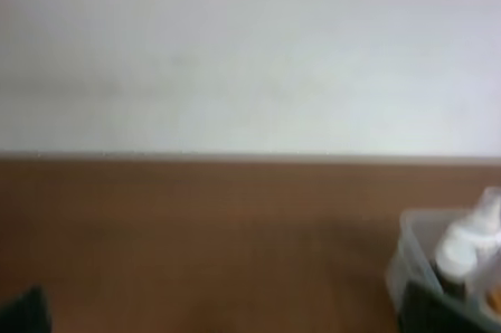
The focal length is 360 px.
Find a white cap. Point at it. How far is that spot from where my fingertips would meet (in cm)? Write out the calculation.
Where the fingertips would meet: at (224, 302), depth ≈ 9.5 cm
White cap: at (456, 257), depth ≈ 33.3 cm
Ahead = object depth - fingertip depth = 33.3 - 9.5 = 23.8 cm
Right of the fingertips ≈ 21.2 cm
Down from the fingertips ≈ 4.3 cm
Total distance = √(ahead² + right² + down²) = √(23.8² + 21.2² + 4.3²) = 32.2 cm
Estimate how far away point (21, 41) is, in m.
0.506
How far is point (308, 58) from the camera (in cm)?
52.6
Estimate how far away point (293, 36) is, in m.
0.505
